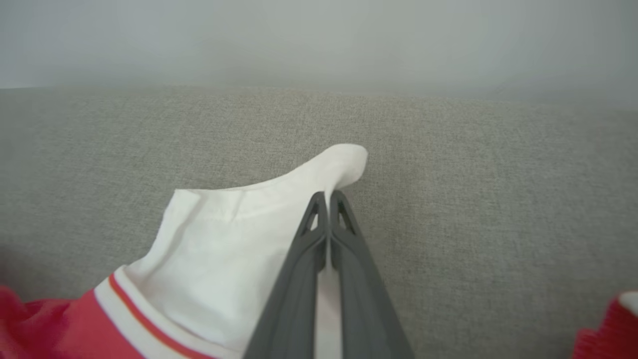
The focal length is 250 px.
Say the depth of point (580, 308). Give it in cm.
10.2 cm
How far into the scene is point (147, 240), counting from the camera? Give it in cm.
12.8 cm
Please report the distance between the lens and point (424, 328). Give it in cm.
10.6 cm
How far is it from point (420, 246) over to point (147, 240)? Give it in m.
0.142 m
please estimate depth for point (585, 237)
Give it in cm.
11.8 cm
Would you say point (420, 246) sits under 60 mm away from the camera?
no
